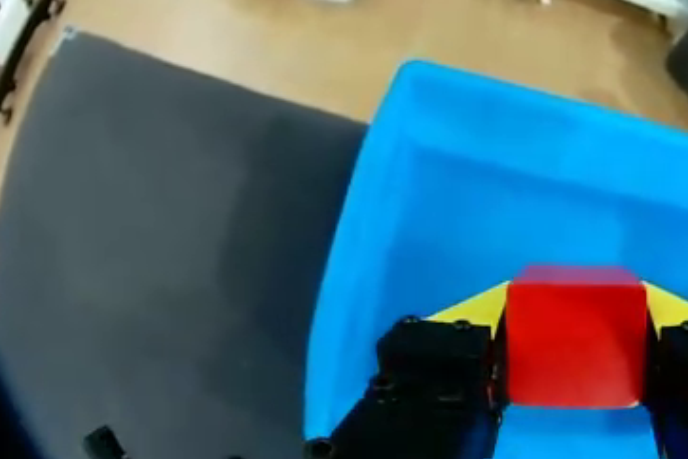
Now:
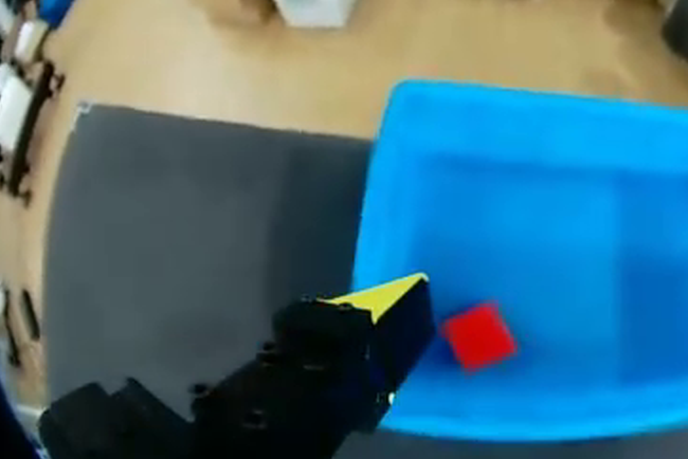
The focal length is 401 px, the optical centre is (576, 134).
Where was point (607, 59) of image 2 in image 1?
[607, 78]
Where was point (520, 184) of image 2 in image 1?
[520, 195]
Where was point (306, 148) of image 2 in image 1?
[290, 118]
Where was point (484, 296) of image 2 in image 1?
hidden
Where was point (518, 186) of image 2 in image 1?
[518, 196]
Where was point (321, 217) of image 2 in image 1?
[295, 196]
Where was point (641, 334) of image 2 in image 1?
hidden
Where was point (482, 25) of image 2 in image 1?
[488, 24]
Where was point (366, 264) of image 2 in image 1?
[341, 263]
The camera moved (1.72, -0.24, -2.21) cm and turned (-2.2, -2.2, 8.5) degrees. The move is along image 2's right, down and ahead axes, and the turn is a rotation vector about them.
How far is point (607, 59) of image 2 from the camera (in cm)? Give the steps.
Match in image 1: (607, 78)
Lens distortion: small
Corrected for the turn = (607, 78) rotated by (2.2, 2.2, -8.5) degrees = (613, 57)
Disparity in x = 613 - 607 = 6 px, too small to triangulate
Depth by eye: about 130.5 cm
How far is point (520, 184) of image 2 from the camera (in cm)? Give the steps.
Match in image 1: (520, 195)
Lens distortion: small
Corrected for the turn = (520, 195) rotated by (2.2, 2.2, -8.5) degrees = (544, 186)
Disparity in x = 544 - 520 = 24 px
Pixels from centre = 544 - 576 = -32 px
Depth = (focal length * move right - pixels from centre * move ahead) / disparity = (401 * 1.72 - (-32) * (-2.21)) / 24 = (689.72 - 70.72) / 24 = 619 / 24 = 25.8 cm
